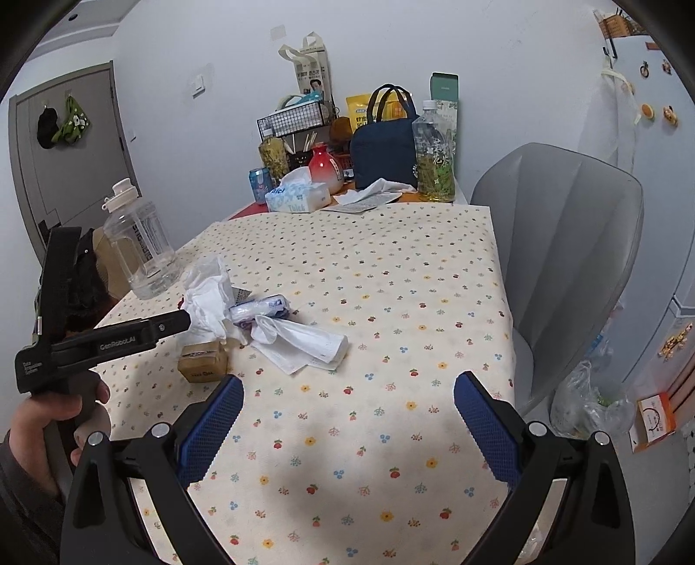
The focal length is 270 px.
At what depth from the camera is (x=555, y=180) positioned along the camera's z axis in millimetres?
426

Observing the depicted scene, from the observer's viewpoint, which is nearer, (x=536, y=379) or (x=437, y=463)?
(x=437, y=463)

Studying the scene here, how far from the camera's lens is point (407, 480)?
0.143 meters

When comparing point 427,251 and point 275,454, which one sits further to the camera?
point 427,251

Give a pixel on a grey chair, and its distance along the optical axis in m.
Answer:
[565,261], 0.418 m

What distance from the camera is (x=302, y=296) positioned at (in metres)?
0.328

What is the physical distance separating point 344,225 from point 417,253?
172 millimetres

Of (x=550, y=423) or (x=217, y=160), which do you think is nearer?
(x=550, y=423)

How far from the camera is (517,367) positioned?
503mm

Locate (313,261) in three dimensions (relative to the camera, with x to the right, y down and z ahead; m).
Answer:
(-0.051, -0.054, 0.396)

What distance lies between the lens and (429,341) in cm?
23.9

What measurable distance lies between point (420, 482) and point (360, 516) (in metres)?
0.046

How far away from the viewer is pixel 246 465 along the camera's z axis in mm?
164

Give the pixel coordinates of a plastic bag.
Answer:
[591,404]

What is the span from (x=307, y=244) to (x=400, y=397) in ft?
1.051

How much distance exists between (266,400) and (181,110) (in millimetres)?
1497

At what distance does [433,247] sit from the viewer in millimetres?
377

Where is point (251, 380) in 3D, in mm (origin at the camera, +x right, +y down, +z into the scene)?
(-90, 78, 233)

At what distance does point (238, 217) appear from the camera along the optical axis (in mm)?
712
